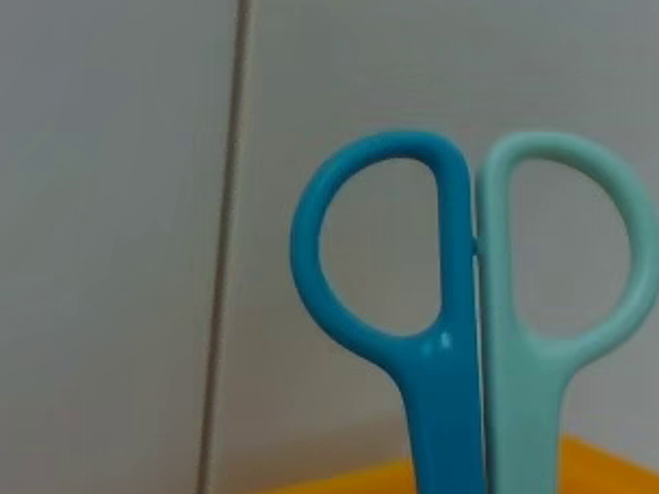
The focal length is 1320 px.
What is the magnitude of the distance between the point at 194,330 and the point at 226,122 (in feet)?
0.210

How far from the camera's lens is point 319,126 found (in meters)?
0.414

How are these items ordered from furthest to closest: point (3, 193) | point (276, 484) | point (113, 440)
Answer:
point (276, 484)
point (113, 440)
point (3, 193)

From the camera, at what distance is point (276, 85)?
1.302 ft

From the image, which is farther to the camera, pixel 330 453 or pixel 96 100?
pixel 330 453

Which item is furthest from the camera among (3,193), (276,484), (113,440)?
(276,484)

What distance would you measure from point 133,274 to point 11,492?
70mm

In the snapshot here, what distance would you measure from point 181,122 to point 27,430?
9.7 centimetres

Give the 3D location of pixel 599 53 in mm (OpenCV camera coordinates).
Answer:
(101, -73, 515)

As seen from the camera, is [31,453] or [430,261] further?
[430,261]

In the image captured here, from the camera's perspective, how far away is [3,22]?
1.063 feet

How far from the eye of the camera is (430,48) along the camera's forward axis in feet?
1.455

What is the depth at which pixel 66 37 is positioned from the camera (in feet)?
1.111

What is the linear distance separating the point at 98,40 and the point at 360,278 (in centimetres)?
14.0

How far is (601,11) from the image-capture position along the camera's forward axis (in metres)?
0.510

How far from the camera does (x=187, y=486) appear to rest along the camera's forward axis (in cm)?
41.1

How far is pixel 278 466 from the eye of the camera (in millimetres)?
439

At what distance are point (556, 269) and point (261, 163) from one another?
0.172 metres

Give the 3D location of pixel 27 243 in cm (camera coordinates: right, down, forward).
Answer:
(-8.0, -0.1, 34.5)

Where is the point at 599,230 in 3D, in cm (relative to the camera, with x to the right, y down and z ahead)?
(10.7, -0.7, 54.6)

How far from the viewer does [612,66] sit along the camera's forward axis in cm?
52.3

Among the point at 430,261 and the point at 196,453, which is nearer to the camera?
the point at 196,453

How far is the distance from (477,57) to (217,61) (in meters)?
0.119
